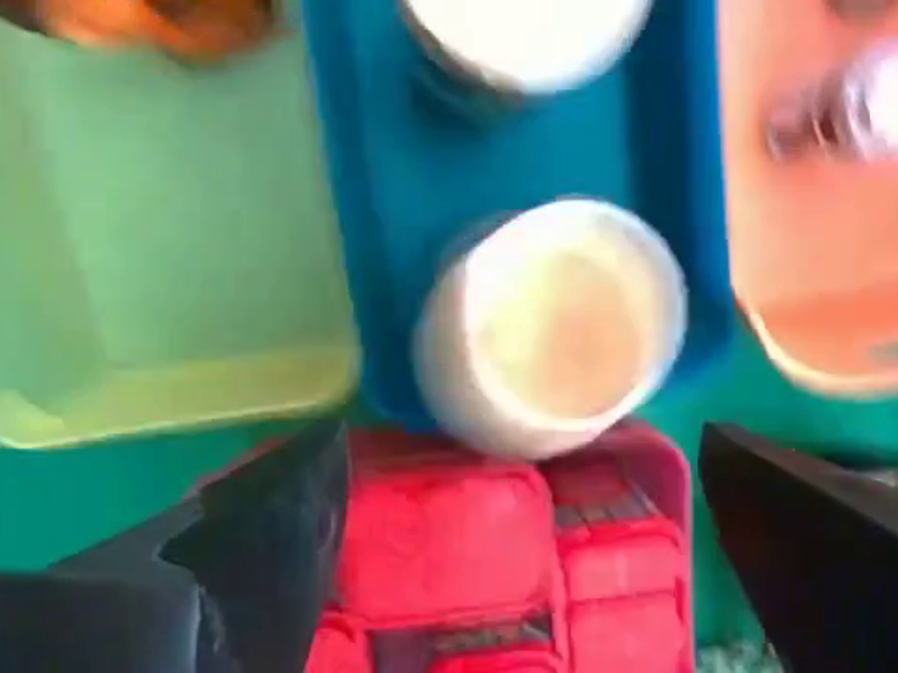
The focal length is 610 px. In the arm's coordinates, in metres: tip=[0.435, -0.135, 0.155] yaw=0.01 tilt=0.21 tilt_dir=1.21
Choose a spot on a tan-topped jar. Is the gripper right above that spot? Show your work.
Tan-topped jar: at (550, 326)
Spot straight below the gripper: (508, 391)
Gap right in the picture ≈ 0.011 m
Gap up in the picture ≈ 0.015 m
Picture right, in the arm's axes = (cos(yaw), sin(yaw)) = (cos(0.01), sin(0.01)) = (1.000, 0.010)
Picture up, in the arm's axes = (-sin(yaw), cos(yaw)) = (-0.010, 1.000)
Move = gap right × picture right + gap up × picture up = 0.011 × (1.000, 0.010) + 0.015 × (-0.010, 1.000) = (0.011, 0.015) m
New position = tip + move = (0.435, -0.135) + (0.011, 0.015) = (0.446, -0.120) m
Distance to move = √(0.011² + 0.015²) = 0.019 m
Lined up (within 0.02 m)? 0.019 < 0.02, so yes
